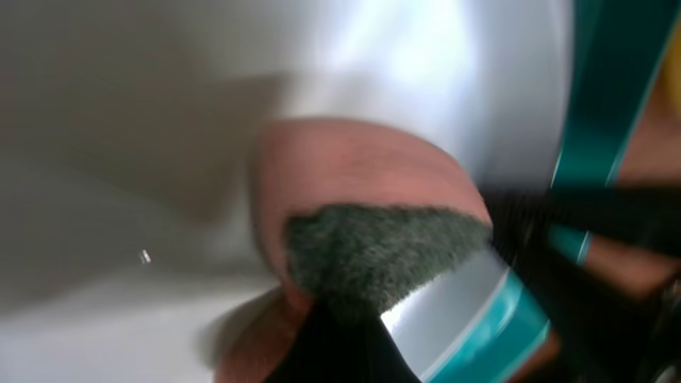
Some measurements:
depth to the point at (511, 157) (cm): 11.9
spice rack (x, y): Can't see any spice rack.
